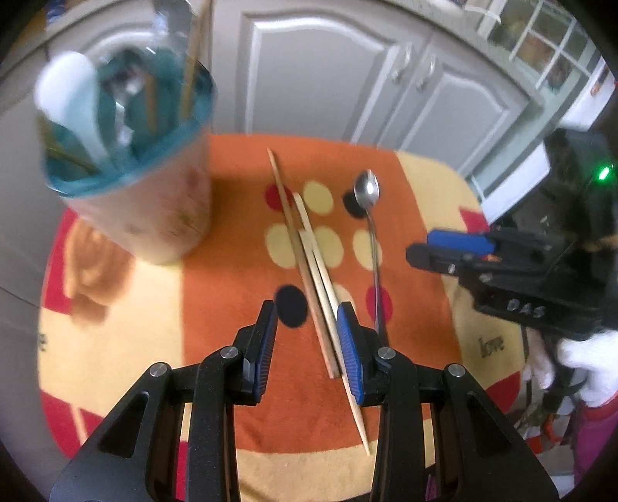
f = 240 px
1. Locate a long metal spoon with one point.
(371, 232)
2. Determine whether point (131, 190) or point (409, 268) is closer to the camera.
Point (131, 190).
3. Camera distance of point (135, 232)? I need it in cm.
11.7 cm.
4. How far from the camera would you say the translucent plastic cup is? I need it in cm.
I can't see the translucent plastic cup here.
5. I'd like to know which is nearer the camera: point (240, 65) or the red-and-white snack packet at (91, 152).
I can't see the red-and-white snack packet here.
